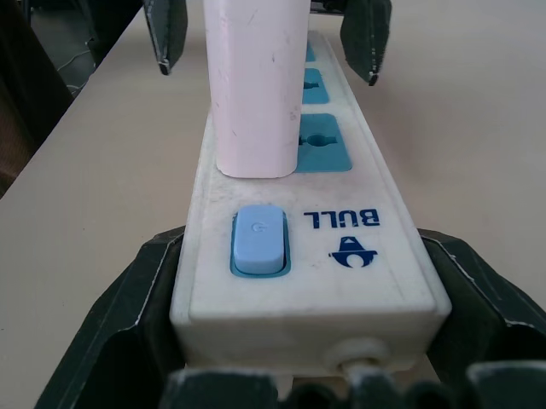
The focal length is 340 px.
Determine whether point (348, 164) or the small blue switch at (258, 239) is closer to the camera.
The small blue switch at (258, 239).
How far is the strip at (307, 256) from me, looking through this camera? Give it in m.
0.074 m.
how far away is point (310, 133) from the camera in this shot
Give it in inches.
4.3 in.
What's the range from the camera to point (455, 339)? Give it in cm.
6.5 cm.
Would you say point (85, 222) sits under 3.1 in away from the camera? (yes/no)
No.
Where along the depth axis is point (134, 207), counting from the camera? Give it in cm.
14.3 cm.
